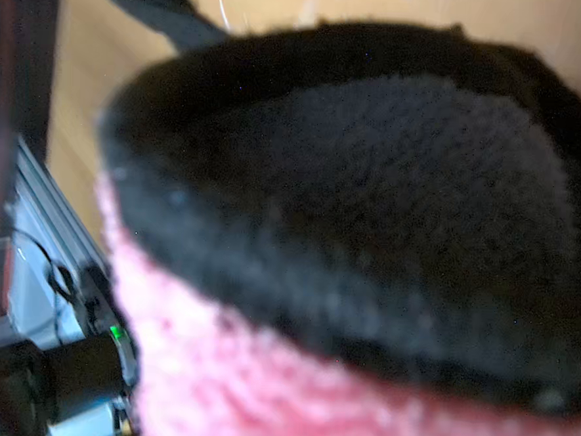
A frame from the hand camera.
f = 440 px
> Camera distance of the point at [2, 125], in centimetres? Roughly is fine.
58
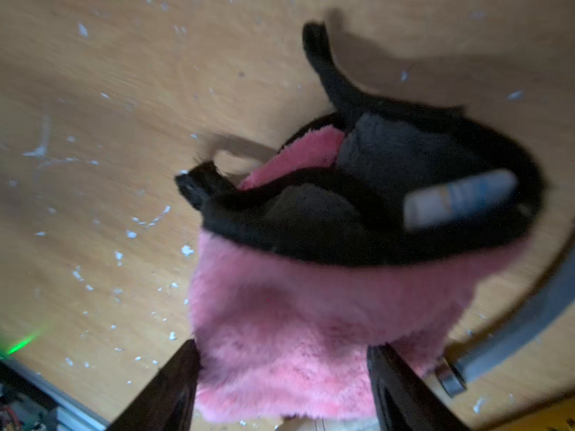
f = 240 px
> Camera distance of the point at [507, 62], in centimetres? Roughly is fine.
11
